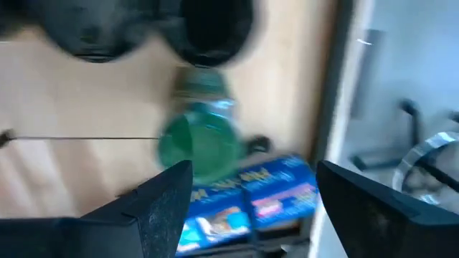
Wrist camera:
required lateral move for the green-lidded jar seen at (199, 143) - left
